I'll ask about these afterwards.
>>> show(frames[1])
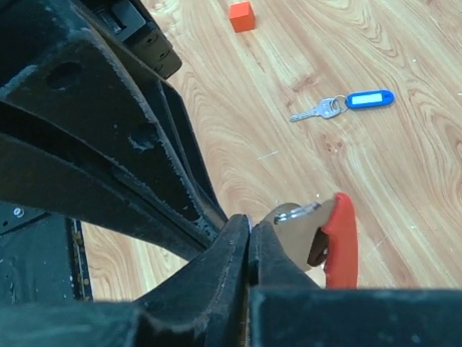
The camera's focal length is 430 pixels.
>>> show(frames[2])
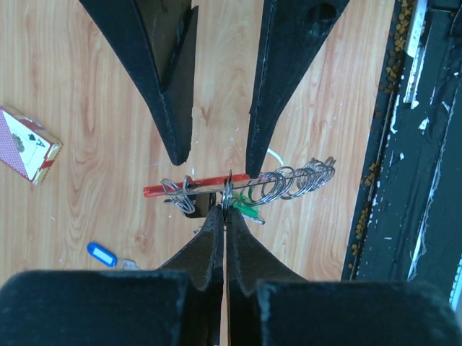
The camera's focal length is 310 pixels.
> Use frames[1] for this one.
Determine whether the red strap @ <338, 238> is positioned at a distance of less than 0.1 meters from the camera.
No
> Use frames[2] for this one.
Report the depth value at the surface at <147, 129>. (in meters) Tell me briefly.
0.411 meters.
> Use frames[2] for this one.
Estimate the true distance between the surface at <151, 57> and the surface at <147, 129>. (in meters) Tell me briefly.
Around 0.325 meters, point to point.
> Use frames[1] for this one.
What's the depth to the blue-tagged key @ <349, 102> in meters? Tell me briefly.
The blue-tagged key @ <349, 102> sits about 0.437 meters away.
